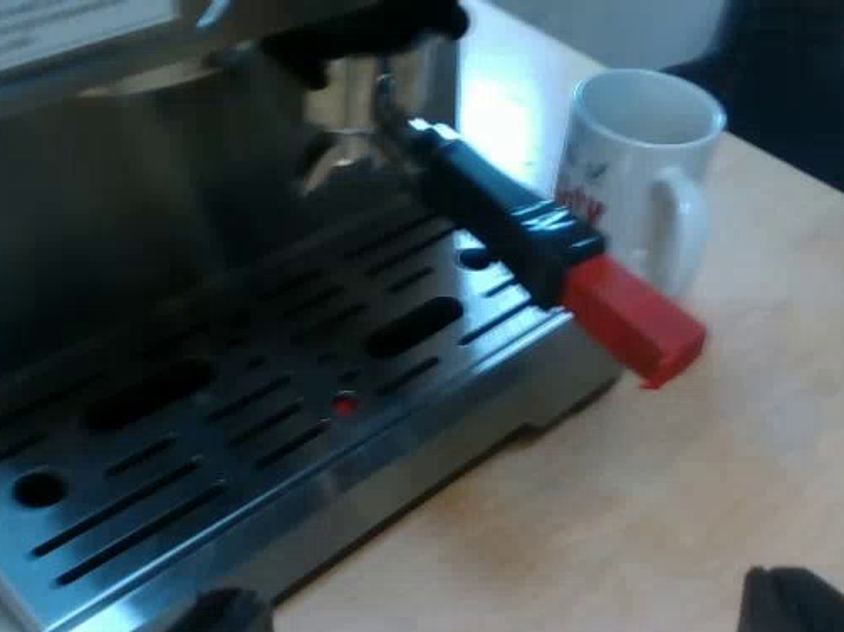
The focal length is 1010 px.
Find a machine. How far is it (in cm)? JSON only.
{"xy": [230, 419], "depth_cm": 40.0}
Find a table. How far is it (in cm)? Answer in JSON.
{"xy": [767, 470], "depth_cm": 49.5}
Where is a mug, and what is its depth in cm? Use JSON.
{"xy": [640, 150], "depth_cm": 51.1}
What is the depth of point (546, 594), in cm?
42.8
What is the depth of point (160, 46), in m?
0.24
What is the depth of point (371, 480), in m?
0.40
